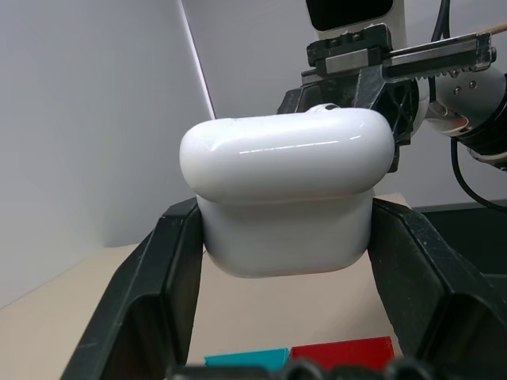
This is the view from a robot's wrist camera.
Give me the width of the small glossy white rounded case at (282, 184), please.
0.045 metres or so.

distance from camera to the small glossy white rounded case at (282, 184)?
Roughly 0.073 metres from the viewpoint.

